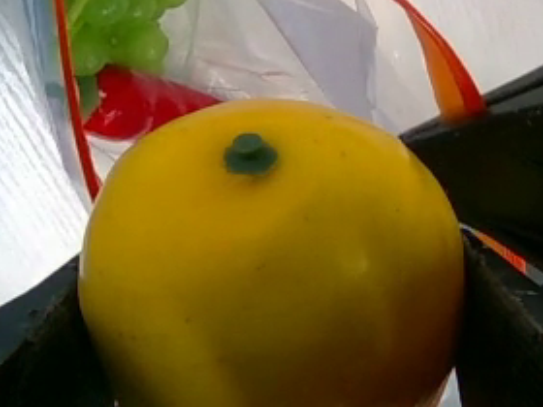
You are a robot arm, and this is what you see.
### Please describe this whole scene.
A large yellow-orange fruit, which looks like a toy, fills most of the view, with dark gripper parts at the sides. Behind it is a clear plastic bag with red-orange edging, along with green grapes and a shiny red item.

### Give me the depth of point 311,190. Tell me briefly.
Depth: 0.105 metres.

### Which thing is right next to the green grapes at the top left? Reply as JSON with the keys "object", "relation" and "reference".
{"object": "shiny red item", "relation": "next to", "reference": "green grapes"}

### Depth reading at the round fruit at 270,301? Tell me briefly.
Maybe 0.100 metres.

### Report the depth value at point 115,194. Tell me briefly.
Point 115,194 sits about 0.111 metres away.

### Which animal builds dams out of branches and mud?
The beaver

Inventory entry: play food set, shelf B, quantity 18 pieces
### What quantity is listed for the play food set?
The listed quantity is 18 pieces.

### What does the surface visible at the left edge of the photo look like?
A pale, whitish surface

